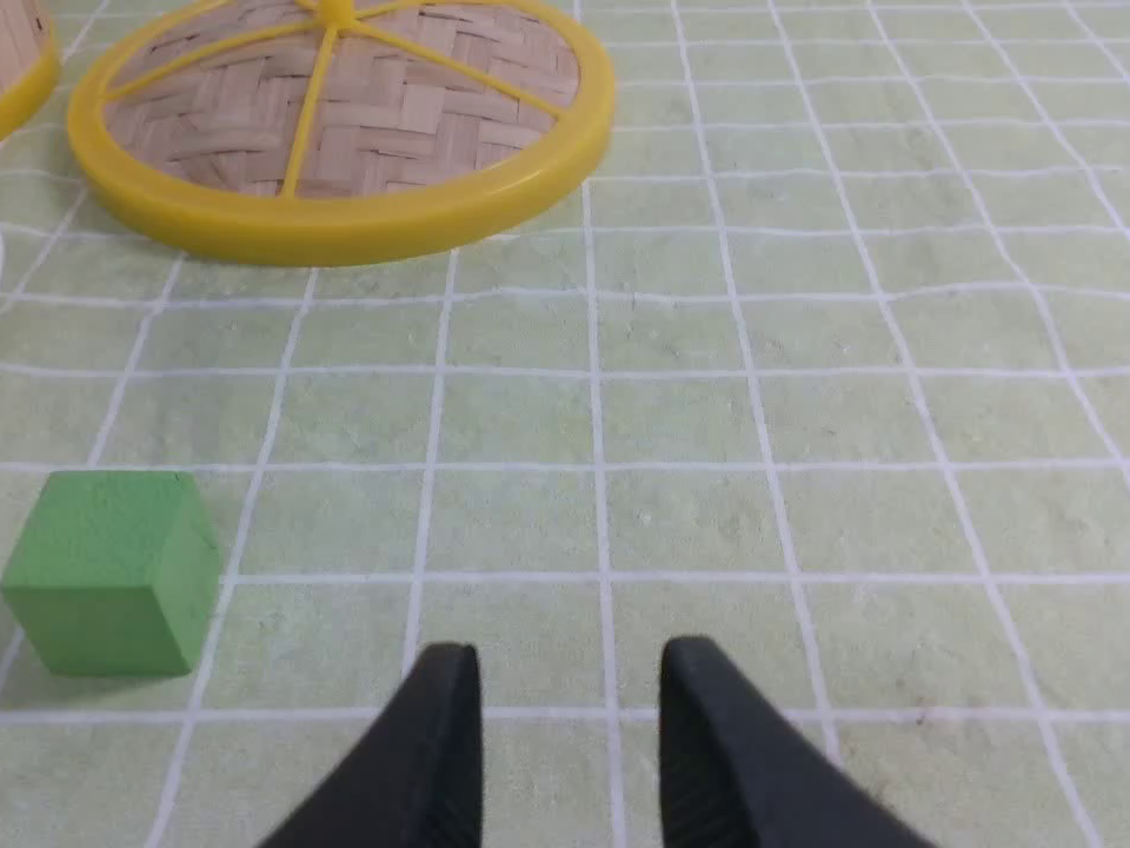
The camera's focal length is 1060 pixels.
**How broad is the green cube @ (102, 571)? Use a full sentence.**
The span of the green cube @ (102, 571) from edge to edge is 0.050 metres.

